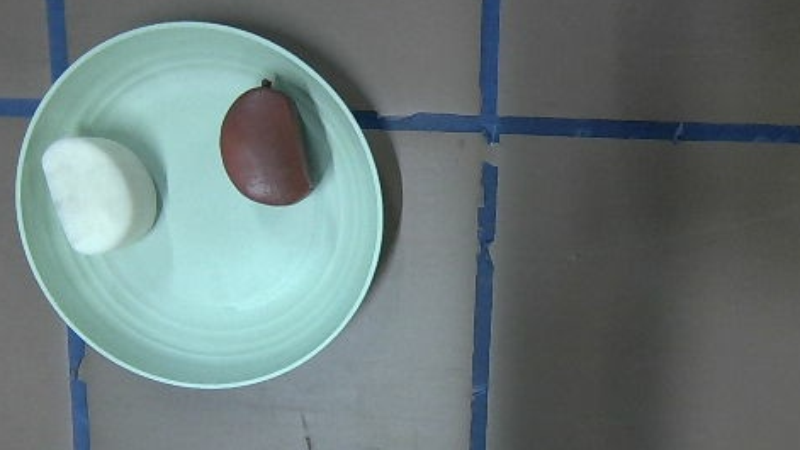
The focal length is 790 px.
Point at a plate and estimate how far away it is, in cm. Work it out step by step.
Pixel: (236, 287)
Edge pixels: (16, 204), (381, 204)
Size in pixels = 381 - 16 = 365 px
True size ≈ 19.8 cm
Depth = focal length * true size / size in pixels = 790 * 19.8 / 365 = 42.9 cm
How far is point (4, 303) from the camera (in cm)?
46.6
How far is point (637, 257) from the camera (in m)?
0.455
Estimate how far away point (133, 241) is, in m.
0.433
